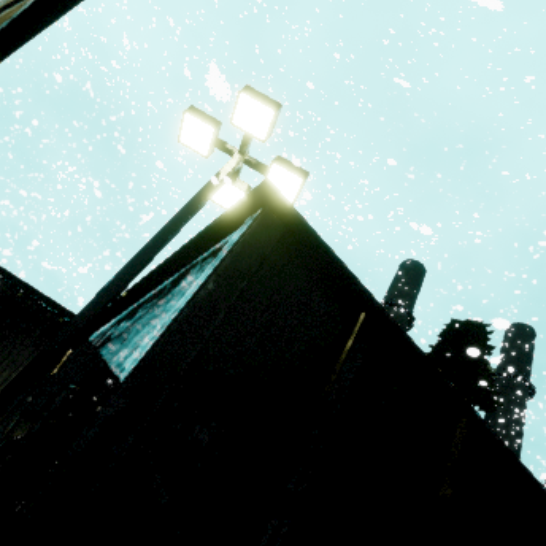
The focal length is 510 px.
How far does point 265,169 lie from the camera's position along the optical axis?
8.99 metres

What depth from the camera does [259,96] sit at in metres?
8.19

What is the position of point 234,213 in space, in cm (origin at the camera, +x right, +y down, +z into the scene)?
(-18, -27, 232)

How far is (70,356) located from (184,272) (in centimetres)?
169

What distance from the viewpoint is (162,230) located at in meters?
7.38

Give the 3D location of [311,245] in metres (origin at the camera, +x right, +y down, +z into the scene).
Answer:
(0.16, -0.12, 2.24)

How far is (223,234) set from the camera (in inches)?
95.9

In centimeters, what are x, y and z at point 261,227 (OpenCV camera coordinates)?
(-6, -19, 214)

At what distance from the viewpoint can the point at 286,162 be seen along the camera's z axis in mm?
8804

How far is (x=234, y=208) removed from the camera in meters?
2.30

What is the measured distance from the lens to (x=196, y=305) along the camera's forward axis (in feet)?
5.90

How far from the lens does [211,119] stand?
889 cm

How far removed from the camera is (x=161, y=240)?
23.8 feet
